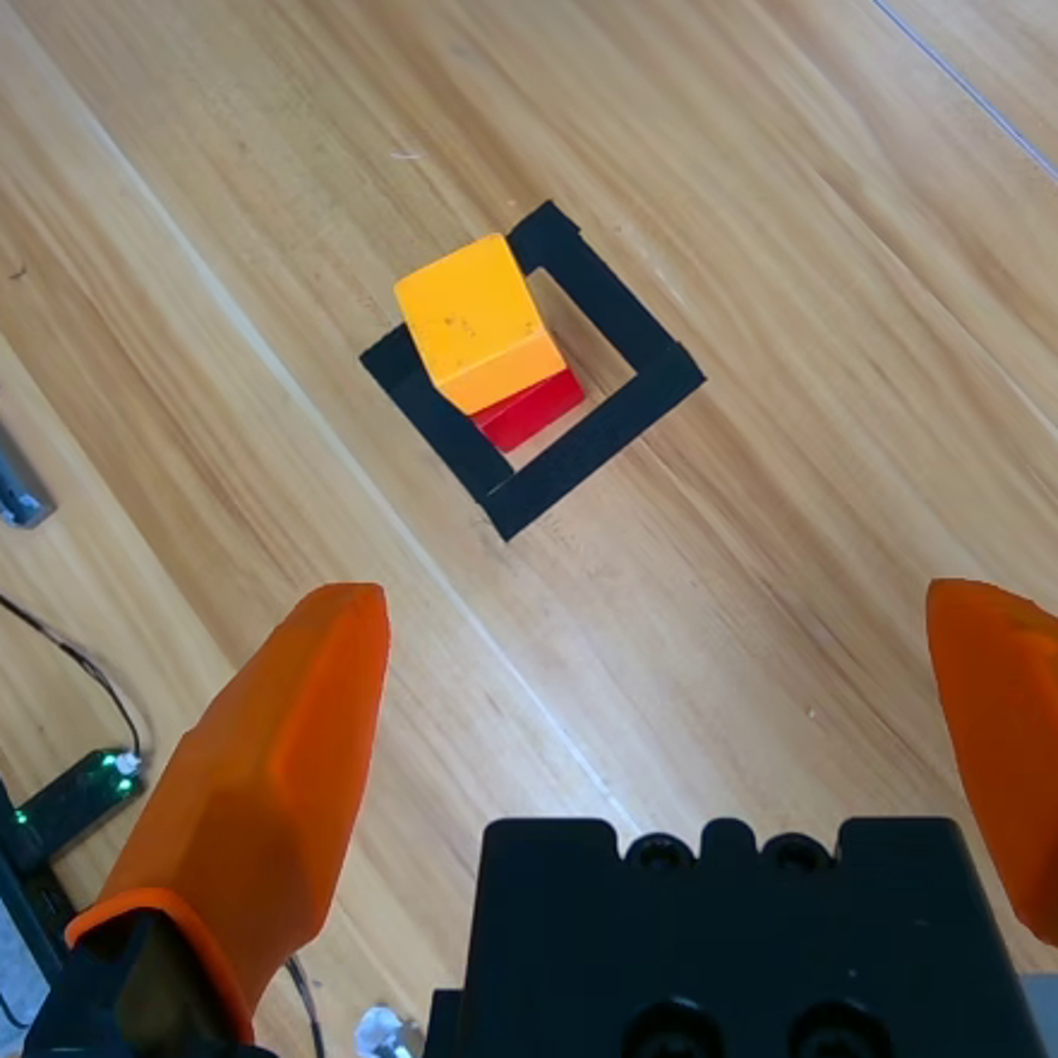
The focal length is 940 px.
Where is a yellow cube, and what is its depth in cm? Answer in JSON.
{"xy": [485, 344], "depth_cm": 30.0}
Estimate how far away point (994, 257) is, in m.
0.362
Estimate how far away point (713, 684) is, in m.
0.357
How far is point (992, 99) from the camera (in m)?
0.369
